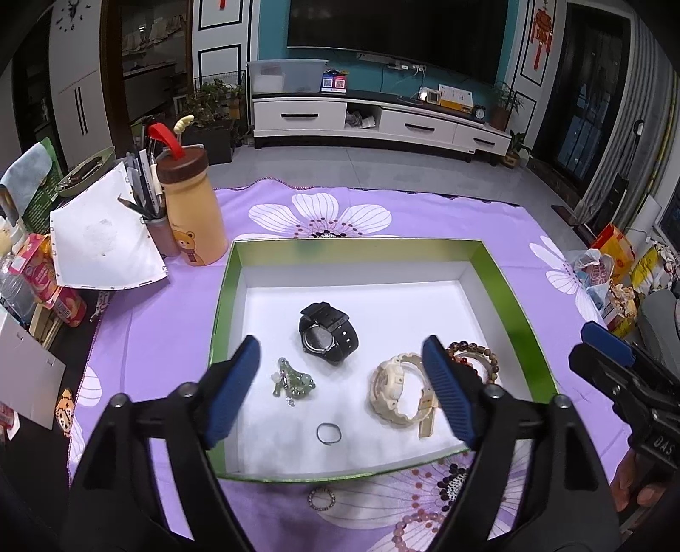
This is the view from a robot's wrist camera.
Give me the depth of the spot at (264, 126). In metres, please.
1.470 metres.

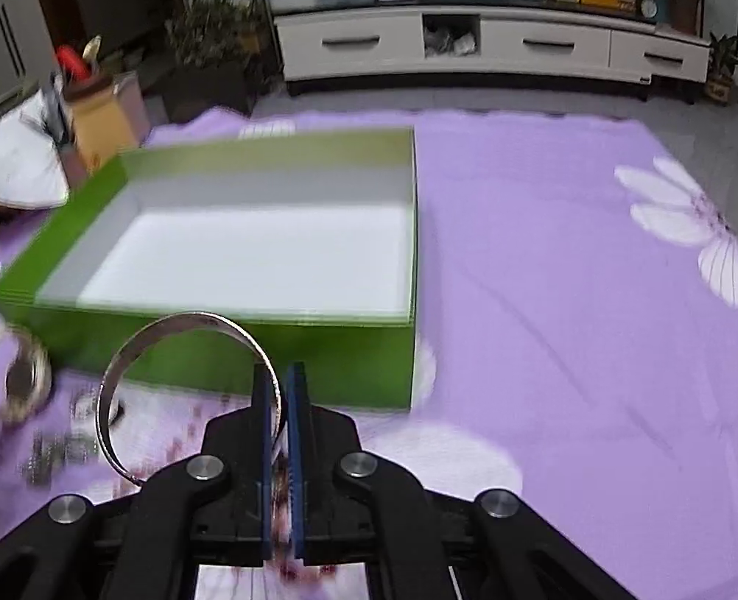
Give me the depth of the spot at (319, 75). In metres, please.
1.736 metres.

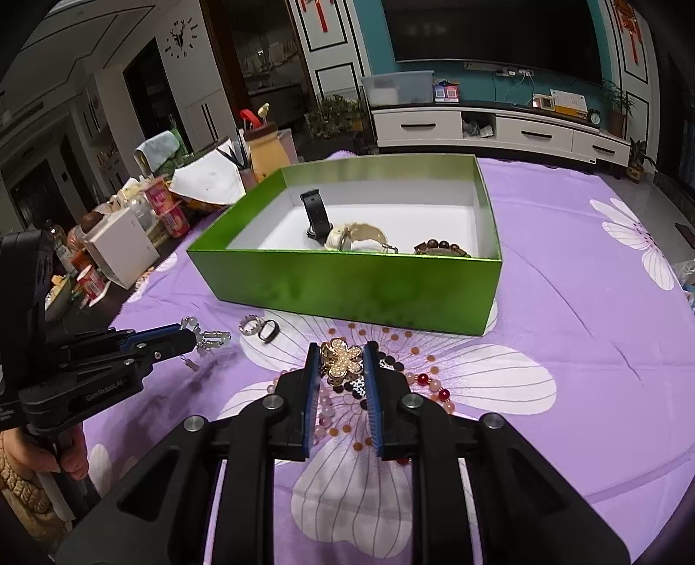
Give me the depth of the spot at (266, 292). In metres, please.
0.235 metres.

